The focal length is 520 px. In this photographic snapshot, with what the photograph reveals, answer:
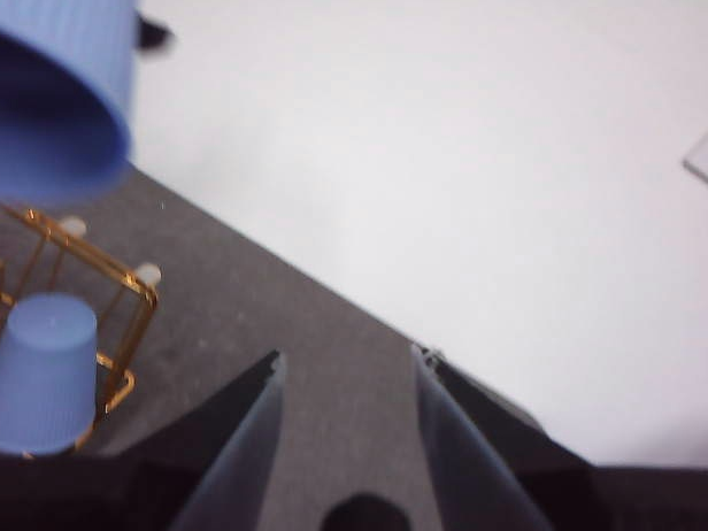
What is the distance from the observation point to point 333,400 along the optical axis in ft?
2.239

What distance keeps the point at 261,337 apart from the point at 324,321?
5.22 inches

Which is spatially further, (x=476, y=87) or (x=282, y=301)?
(x=282, y=301)

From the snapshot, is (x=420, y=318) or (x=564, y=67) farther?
(x=420, y=318)

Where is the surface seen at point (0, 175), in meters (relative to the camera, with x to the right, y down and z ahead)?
(-0.134, -0.034, 0.198)

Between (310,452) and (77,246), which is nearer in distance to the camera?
(77,246)

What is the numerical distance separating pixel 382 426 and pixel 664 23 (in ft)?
2.042

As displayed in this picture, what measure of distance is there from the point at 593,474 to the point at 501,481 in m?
0.024

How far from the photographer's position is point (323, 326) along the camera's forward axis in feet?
2.596

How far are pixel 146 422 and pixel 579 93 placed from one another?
653mm

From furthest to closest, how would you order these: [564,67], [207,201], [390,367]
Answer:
[207,201]
[390,367]
[564,67]

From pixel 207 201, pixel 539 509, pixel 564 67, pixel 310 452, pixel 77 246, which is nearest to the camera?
pixel 539 509

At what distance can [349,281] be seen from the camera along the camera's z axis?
87.7 centimetres

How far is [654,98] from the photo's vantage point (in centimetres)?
66.9

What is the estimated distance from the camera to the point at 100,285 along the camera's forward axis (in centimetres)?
62.1

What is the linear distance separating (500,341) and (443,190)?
0.942ft

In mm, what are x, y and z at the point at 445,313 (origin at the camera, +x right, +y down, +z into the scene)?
(154, 80, 871)

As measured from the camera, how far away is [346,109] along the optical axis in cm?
74.9

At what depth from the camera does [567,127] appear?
2.308ft

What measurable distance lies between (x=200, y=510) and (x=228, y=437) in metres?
0.013

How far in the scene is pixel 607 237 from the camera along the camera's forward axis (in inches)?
29.85

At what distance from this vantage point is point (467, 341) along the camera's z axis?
0.890m

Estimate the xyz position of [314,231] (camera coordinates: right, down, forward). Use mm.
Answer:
(-65, -56, 848)
